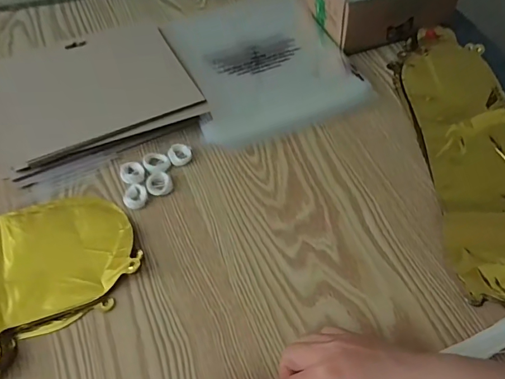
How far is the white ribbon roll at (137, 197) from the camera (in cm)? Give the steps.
Endpoints: (135, 183), (135, 210)
Physical span ≈ 2.7 cm
Span in the image = 210 - 183 = 27 px
Focal length ≈ 400 px
Depth = focal length * physical span / span in the image = 400 * 2.7 / 27 = 40.0 cm
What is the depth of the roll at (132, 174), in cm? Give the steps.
Endpoints: (119, 173), (145, 173)
Physical span ≈ 2.8 cm
Span in the image = 145 - 119 = 26 px
Depth = focal length * physical span / span in the image = 400 * 2.8 / 26 = 43.1 cm
